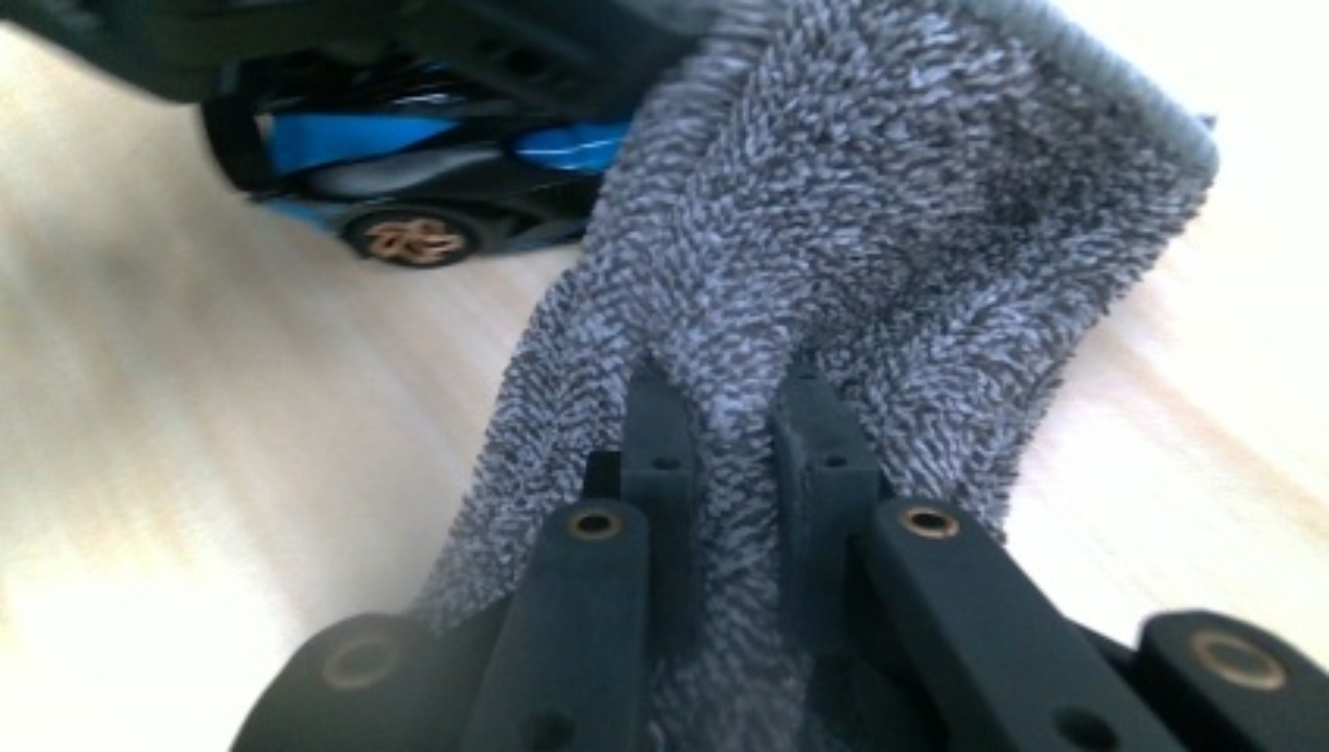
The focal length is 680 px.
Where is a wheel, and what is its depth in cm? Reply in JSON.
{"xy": [421, 239], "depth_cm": 13.0}
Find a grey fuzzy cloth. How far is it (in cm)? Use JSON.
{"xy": [907, 180], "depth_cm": 7.7}
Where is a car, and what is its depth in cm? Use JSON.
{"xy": [427, 167], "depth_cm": 11.7}
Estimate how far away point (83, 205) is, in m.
0.15
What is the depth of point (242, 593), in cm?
12.3
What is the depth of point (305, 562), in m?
0.12
